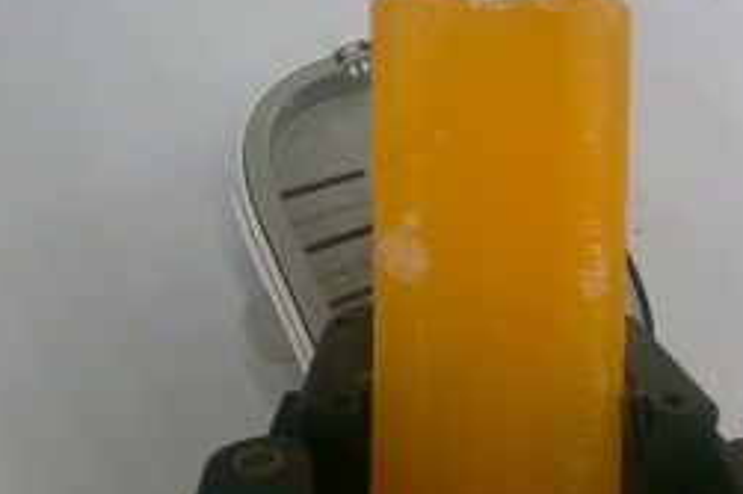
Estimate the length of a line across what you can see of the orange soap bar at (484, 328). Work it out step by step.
True size ≈ 3.0 cm
Edge pixels: (374, 328), (623, 328)
Size in pixels = 623 - 374 = 249 px
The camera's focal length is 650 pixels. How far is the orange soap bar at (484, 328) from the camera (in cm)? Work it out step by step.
Distance = focal length * true size / size in pixels = 650 * 3.0 / 249 = 7.8 cm
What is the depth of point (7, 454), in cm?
20.0
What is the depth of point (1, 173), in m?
0.210
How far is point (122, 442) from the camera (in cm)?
20.3
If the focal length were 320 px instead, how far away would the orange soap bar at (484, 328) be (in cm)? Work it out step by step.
Distance = focal length * true size / size in pixels = 320 * 3.0 / 249 = 3.9 cm
